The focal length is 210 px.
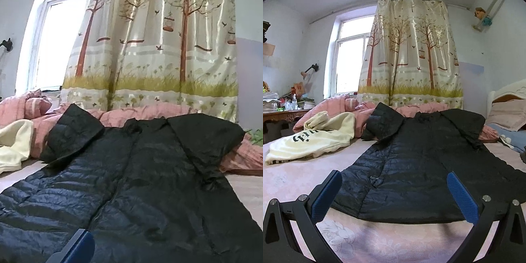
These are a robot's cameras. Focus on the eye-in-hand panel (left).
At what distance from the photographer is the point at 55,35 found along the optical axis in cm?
175.7

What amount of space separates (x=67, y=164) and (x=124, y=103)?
2.790 feet

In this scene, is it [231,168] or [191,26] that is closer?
[231,168]

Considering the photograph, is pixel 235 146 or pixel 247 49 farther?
pixel 247 49

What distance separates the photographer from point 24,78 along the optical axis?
175.6cm

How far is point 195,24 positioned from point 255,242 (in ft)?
4.600

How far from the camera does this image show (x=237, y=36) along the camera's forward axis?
127.2cm

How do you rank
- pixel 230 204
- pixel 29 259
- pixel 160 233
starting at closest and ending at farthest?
pixel 29 259, pixel 160 233, pixel 230 204

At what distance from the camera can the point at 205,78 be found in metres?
1.245

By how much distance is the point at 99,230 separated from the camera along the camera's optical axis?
26.9 centimetres

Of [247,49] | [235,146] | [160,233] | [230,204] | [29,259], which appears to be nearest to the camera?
[29,259]

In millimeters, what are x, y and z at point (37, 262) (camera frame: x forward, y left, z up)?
(186, 117, -137)

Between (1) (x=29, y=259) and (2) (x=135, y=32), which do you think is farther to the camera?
(2) (x=135, y=32)

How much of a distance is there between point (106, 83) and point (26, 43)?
1088 millimetres

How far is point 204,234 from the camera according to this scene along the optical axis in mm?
247

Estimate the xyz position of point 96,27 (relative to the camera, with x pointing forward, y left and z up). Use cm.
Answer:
(130.9, 27.4, 72.0)

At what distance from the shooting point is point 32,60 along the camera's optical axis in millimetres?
1785

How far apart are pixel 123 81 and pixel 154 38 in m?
0.345

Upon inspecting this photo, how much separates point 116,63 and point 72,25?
766mm

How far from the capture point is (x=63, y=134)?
0.677 m

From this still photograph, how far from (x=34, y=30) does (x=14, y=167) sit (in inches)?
66.90

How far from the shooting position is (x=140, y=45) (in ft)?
4.245

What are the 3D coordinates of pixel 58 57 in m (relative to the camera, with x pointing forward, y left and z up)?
(1.751, 0.688, 0.689)
